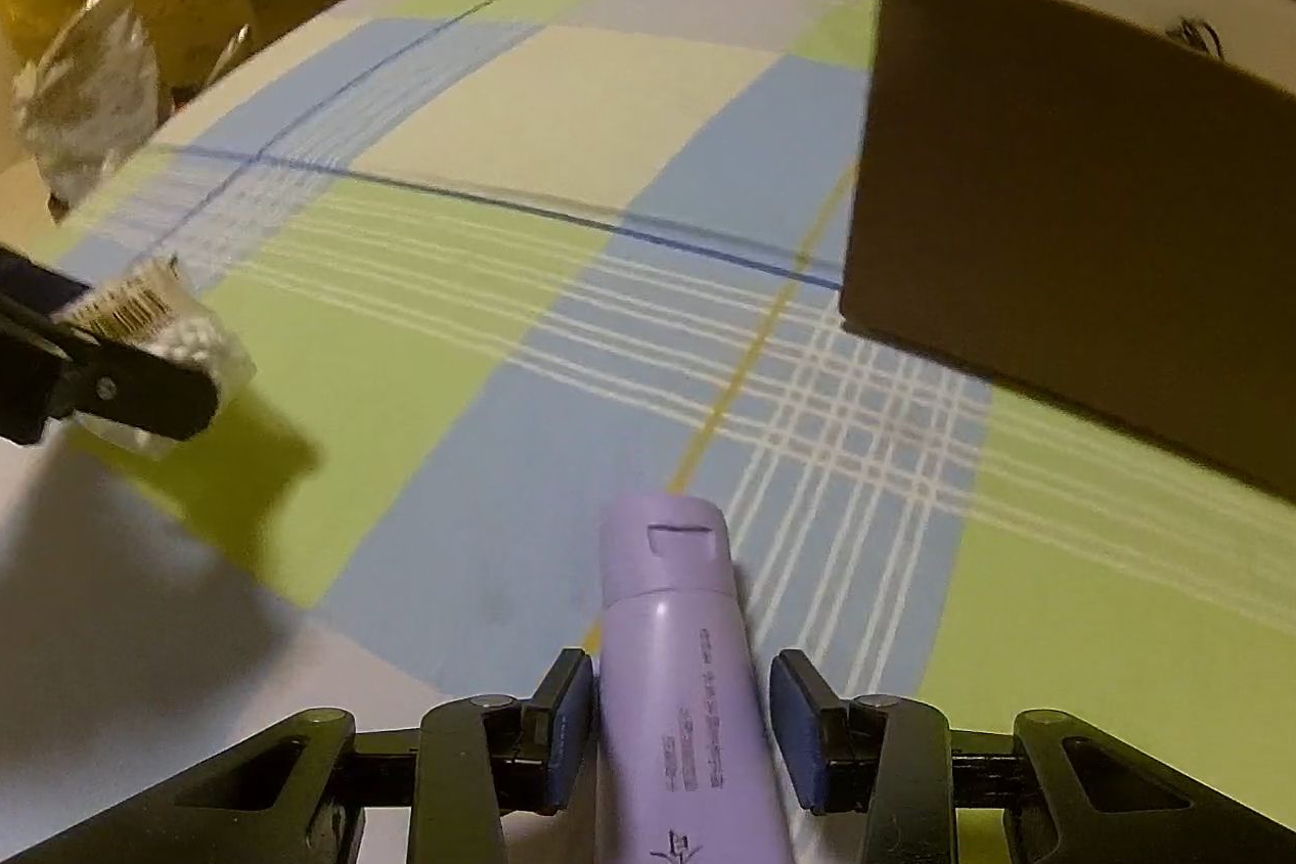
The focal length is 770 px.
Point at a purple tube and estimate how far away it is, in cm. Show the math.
Pixel: (682, 698)
Edge pixels: (598, 690), (759, 685)
Size in the image = √((759 - 598)² + (690 - 685)²) = 161 px
Actual size ≈ 2.8 cm
Distance from the camera = focal length · actual size / size in the image = 770 · 2.8 / 161 = 13.4 cm
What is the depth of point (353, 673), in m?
0.172
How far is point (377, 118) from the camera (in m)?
0.339
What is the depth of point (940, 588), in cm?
18.4
